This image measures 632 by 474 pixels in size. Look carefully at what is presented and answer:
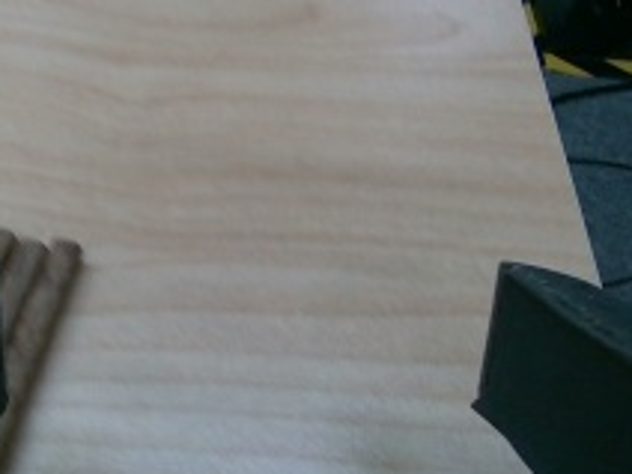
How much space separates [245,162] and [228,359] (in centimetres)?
5.4

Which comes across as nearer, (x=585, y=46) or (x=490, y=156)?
(x=490, y=156)

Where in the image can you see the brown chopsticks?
(7, 269)

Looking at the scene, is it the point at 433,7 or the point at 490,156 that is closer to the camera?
the point at 490,156

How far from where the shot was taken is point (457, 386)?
0.14m

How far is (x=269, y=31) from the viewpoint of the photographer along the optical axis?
194 mm

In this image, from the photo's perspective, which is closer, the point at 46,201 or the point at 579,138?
the point at 46,201

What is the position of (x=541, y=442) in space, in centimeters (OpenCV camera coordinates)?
(2.8, 2.6, 8.9)

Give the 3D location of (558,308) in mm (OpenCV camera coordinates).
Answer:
(29, 9, 87)

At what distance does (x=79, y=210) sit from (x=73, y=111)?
33mm

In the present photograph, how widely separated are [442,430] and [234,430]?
0.133 ft

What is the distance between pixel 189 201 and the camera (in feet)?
0.50

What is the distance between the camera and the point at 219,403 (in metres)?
0.13

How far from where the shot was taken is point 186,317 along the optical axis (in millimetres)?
135

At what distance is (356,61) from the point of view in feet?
0.63

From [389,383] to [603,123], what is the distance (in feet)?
3.60

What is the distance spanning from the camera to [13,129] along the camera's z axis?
0.514ft

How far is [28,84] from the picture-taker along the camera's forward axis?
0.17m
